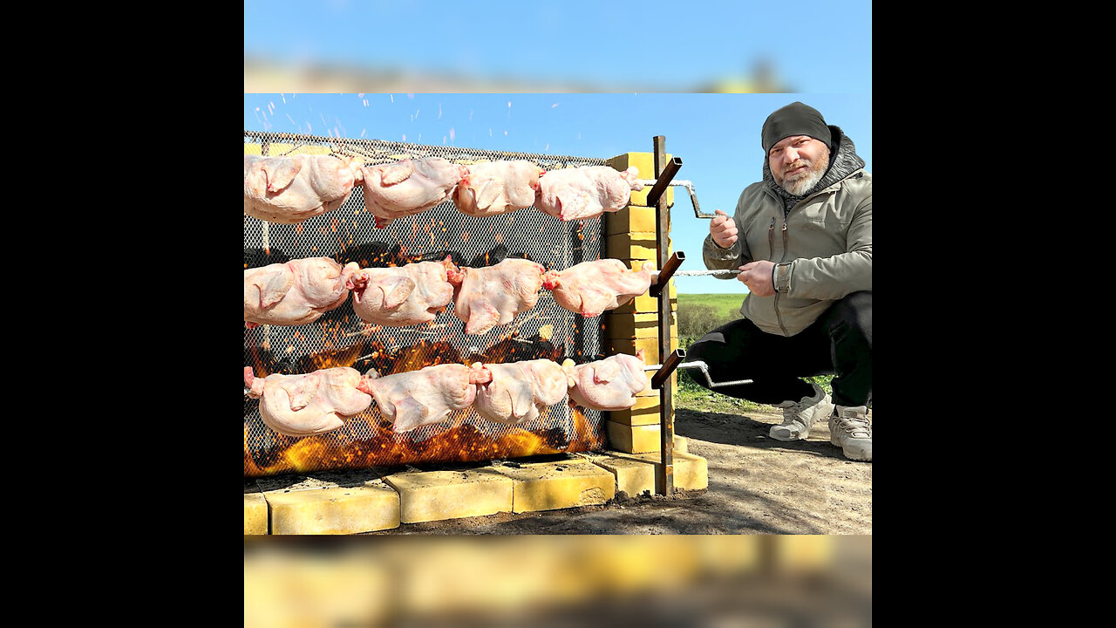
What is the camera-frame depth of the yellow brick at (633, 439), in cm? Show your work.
Edge pixels: (607, 436), (660, 440)
Actual size across the view ≈ 24.6 cm
Size in pixels = √((660 − 607)² + (440 − 436)²) = 53 px
Focal length ≈ 720 px
Distance from the camera = focal length × actual size ÷ size in pixels = 720 × 24.6 ÷ 53 = 334.2 cm
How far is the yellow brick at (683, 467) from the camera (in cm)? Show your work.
Edge pixels: (616, 474), (708, 472)
Actual size across the view ≈ 39.8 cm
Size in pixels = √((708 − 616)² + (474 − 472)²) = 92 px
Distance from the camera = focal length × actual size ÷ size in pixels = 720 × 39.8 ÷ 92 = 311.5 cm
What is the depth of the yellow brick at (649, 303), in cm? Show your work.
Edge pixels: (613, 310), (677, 308)
Actual size across the view ≈ 30.0 cm
Size in pixels = √((677 − 613)² + (310 − 308)²) = 64 px
Distance from the camera = focal length × actual size ÷ size in pixels = 720 × 30.0 ÷ 64 = 337.5 cm
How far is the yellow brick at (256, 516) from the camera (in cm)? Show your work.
Edge pixels: (256, 492), (256, 535)
Actual size across the view ≈ 14.6 cm
Size in pixels = 535 − 492 = 43 px
Distance from the camera = focal length × actual size ÷ size in pixels = 720 × 14.6 ÷ 43 = 244.5 cm
